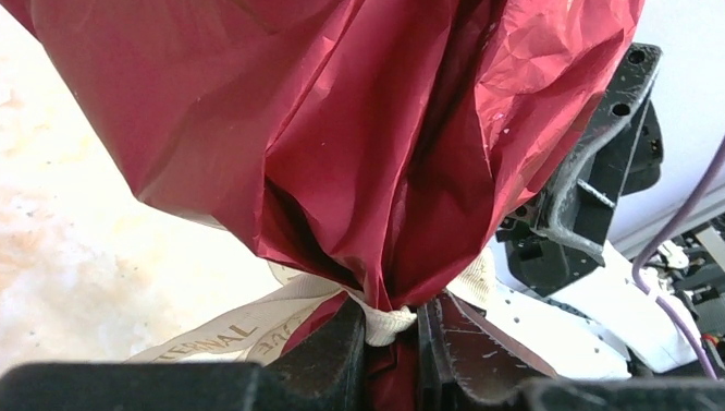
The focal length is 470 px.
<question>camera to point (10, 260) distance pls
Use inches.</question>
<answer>13.4 in.</answer>
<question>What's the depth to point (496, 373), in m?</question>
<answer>0.072 m.</answer>
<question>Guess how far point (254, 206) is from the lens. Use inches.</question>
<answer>4.0 in.</answer>
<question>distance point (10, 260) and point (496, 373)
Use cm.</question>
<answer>37.6 cm.</answer>
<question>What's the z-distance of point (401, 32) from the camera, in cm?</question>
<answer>9.7 cm.</answer>
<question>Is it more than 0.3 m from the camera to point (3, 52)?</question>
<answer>Yes.</answer>
